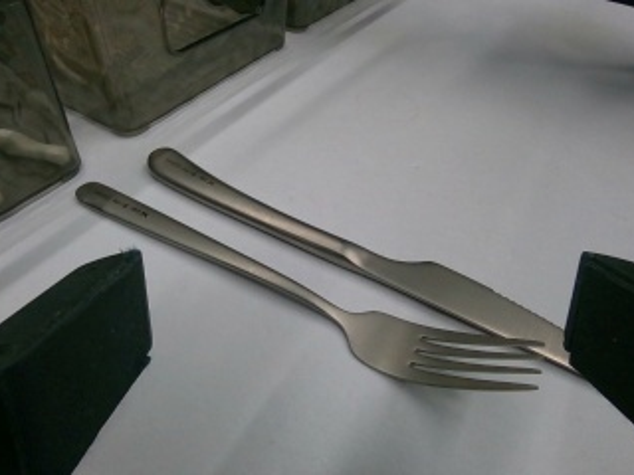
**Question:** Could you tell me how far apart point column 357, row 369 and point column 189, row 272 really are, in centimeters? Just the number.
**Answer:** 7.5

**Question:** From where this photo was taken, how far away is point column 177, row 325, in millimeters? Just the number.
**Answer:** 153

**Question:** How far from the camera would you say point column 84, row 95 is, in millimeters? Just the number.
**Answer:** 216

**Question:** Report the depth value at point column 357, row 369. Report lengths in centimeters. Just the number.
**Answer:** 14.9

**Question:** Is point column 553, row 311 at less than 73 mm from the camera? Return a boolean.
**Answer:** false

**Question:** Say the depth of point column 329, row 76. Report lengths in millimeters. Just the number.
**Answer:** 286

